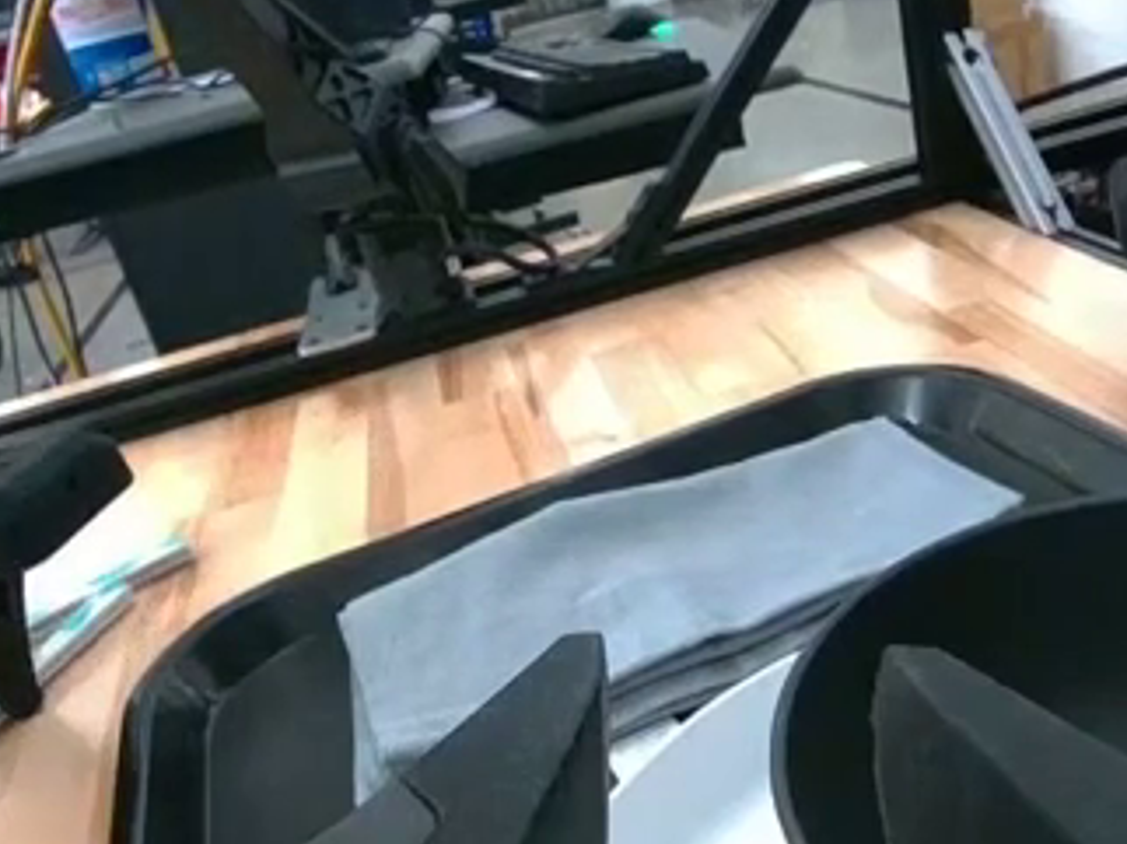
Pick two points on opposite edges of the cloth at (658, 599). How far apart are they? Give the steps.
Actual span ~ 23.7 cm
Endpoints: (354, 681), (1016, 503)
Apparent span = sqrt((1016 - 354)**2 + (681 - 503)**2) = 686 px
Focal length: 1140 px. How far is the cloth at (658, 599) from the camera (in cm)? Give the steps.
Depth = focal length * actual span / apparent span = 1140 * 23.7 / 686 = 39.4 cm
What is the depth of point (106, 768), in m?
0.399
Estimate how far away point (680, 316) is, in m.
0.674
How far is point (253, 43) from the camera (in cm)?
58.9
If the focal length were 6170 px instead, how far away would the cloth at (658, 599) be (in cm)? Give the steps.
Depth = focal length * actual span / apparent span = 6170 * 23.7 / 686 = 213.2 cm
